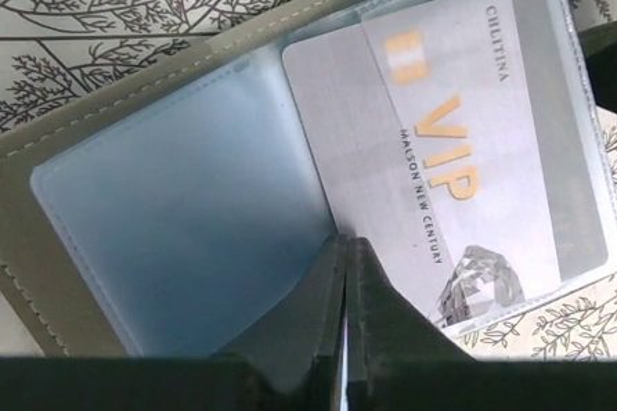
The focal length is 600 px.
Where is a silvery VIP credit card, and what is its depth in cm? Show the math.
Location: (404, 82)
Endpoints: (329, 199), (534, 139)
Span in pixels = √((534 - 329)² + (199 - 139)²) = 214 px
True span ≈ 5.6 cm
Distance from the camera = focal length × true span / span in pixels = 600 × 5.6 / 214 = 15.7 cm
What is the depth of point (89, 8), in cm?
12.2
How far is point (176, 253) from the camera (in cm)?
13.3
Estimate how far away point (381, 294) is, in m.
0.103
